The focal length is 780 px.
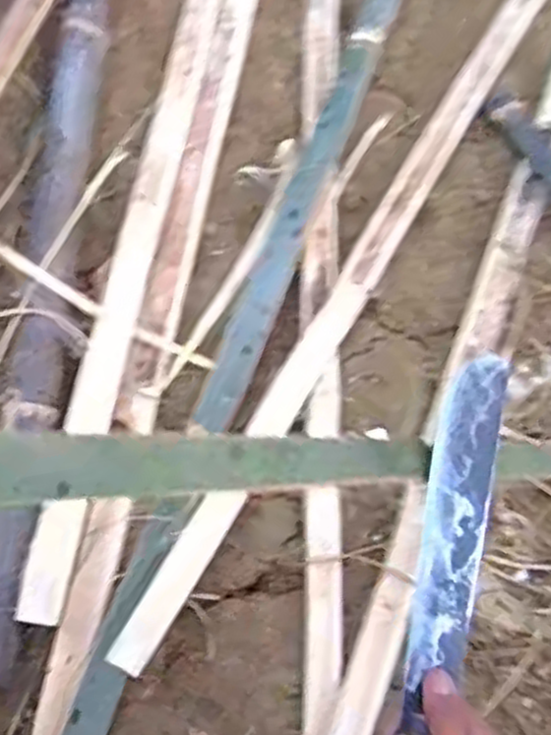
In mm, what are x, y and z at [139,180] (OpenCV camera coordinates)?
(-128, -166, 761)

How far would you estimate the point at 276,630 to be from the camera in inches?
24.40

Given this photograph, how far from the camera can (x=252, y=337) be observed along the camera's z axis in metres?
0.708

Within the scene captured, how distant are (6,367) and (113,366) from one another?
9.0 centimetres

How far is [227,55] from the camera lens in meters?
0.840

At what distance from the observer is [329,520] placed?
64.3 cm

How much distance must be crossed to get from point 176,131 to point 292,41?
169 mm

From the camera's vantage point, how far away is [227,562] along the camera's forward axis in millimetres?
640

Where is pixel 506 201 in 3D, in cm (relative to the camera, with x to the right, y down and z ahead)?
(22.1, -15.2, 79.8)

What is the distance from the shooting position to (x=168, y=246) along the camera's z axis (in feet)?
2.476

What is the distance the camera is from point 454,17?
896mm

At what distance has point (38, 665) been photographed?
0.613 m

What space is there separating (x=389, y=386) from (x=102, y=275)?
0.284 meters

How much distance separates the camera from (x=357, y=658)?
597 millimetres

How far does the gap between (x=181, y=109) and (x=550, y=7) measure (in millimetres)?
410

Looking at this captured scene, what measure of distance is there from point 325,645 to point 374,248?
0.361 meters

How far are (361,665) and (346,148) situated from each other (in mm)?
495

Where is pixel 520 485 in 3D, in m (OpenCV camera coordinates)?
(0.211, 0.106, 0.674)
